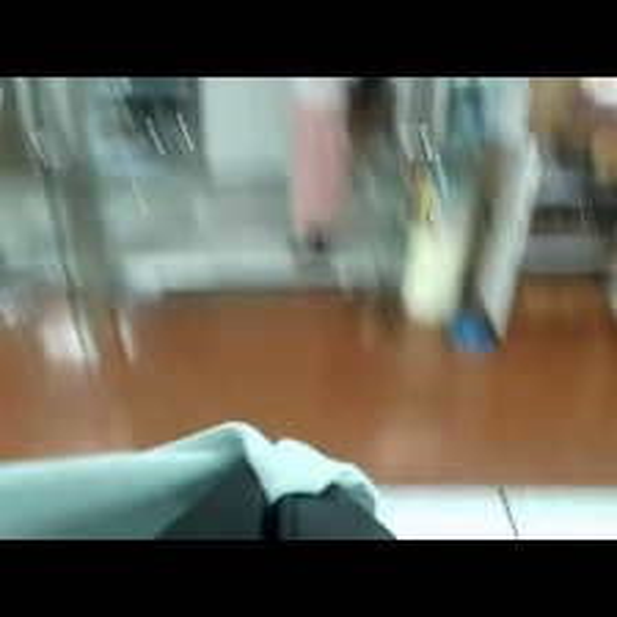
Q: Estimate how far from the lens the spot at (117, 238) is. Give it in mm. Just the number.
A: 1060
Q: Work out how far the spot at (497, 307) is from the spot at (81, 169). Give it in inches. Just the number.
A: 26.4
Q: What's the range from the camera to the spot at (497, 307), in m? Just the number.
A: 0.983
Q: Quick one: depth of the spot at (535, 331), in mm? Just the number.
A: 1009
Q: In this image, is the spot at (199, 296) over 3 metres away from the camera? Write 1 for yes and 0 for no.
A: 0
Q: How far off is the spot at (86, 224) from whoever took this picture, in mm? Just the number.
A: 991
